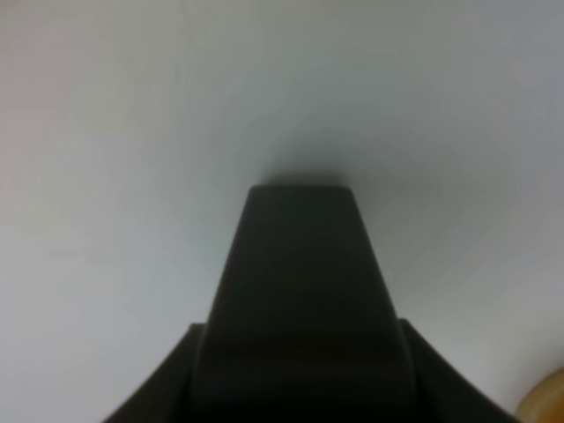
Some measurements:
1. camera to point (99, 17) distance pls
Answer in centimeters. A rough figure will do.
17cm
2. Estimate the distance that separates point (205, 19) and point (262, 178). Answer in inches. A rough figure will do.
2in
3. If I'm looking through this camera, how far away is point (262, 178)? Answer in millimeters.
184mm
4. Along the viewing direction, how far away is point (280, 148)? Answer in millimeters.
182mm
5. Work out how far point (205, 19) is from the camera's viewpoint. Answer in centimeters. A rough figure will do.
17cm
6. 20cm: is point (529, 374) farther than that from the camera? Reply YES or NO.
NO
